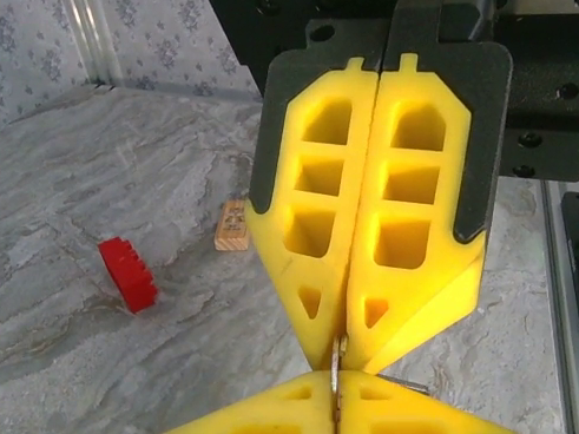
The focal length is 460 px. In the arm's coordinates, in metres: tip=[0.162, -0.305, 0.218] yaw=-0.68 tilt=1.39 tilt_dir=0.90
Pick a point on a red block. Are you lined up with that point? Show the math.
Red block: at (127, 274)
Going straight down, the gripper lands at: (334, 396)
Gap right in the image ≈ -0.167 m
Gap up in the image ≈ 0.214 m
Image right, in the arm's axes = (cos(yaw), sin(yaw)) = (cos(-0.68), sin(-0.68)) = (0.778, -0.629)
Image up, in the arm's axes = (-sin(yaw), cos(yaw)) = (0.629, 0.778)
Move = gap right × image right + gap up × image up = -0.167 × (0.778, -0.629) + 0.214 × (0.629, 0.778) = (0.005, 0.272) m
Target = tip + move = (0.162, -0.305) + (0.005, 0.272) = (0.167, -0.033) m
Distance to move = √(0.005² + 0.272²) = 0.272 m
Lined up (within 0.02 m)? 0.272 ≥ 0.02, so no
